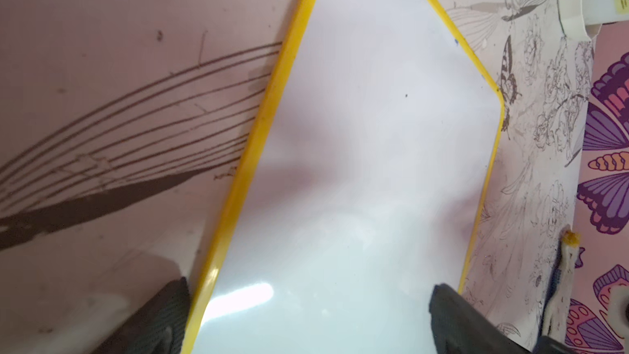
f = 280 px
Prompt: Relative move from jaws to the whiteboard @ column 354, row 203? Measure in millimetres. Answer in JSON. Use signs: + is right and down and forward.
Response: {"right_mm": 22, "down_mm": 0, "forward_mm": 48}

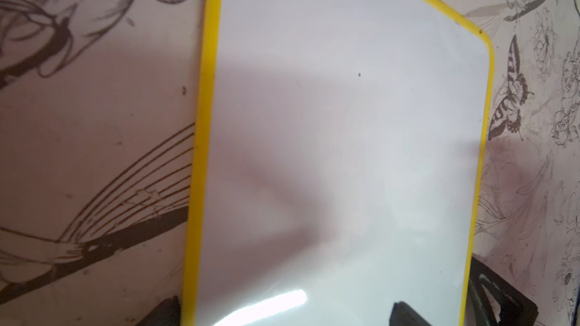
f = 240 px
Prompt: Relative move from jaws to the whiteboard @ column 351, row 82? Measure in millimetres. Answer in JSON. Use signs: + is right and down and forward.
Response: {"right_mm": 33, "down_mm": -75, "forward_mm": 70}

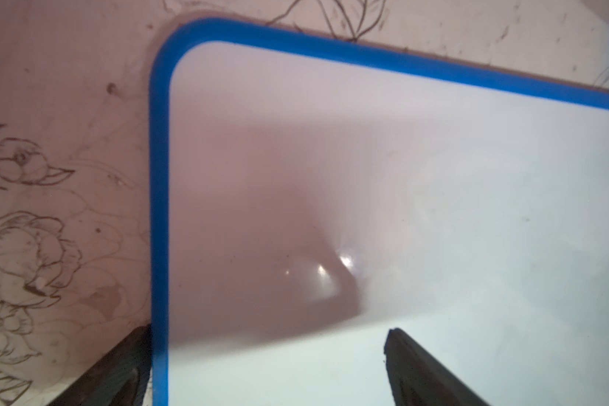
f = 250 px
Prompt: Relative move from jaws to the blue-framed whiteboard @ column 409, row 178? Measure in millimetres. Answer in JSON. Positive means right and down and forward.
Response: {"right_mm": 55, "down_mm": -51, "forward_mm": 29}

